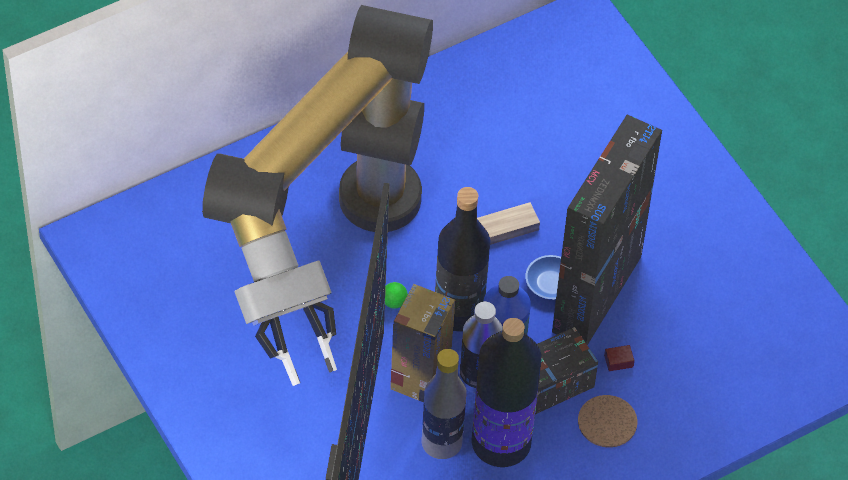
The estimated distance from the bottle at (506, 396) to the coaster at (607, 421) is 0.26 m.
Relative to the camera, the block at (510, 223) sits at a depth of 4.59 m.
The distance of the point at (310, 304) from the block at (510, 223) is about 0.40 m.
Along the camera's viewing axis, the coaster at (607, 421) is 4.42 m out.
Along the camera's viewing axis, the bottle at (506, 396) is 4.21 m out.
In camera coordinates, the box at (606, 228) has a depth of 4.25 m.
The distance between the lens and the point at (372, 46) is 4.32 m.
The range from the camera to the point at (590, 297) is 4.38 m.
